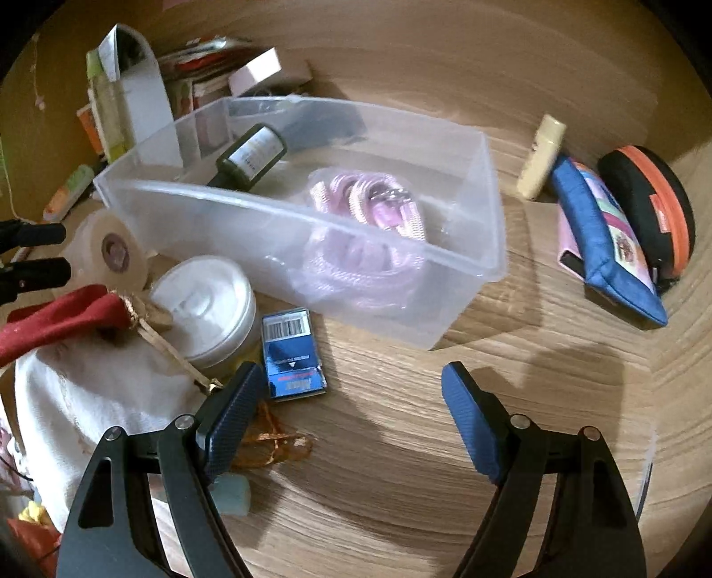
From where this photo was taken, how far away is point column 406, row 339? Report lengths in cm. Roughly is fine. 14 centimetres
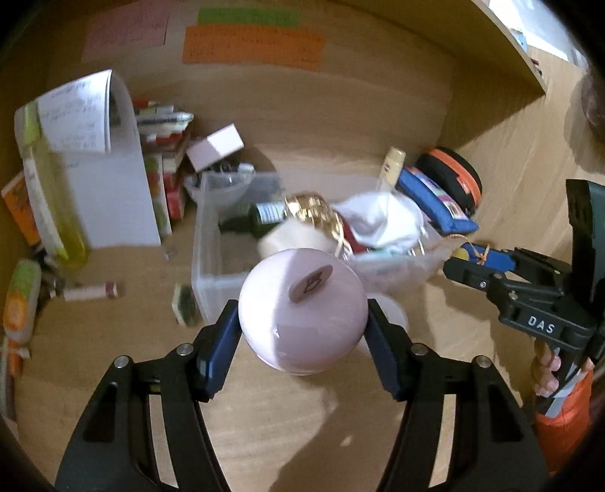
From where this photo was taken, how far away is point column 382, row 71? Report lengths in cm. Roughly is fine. 30 centimetres
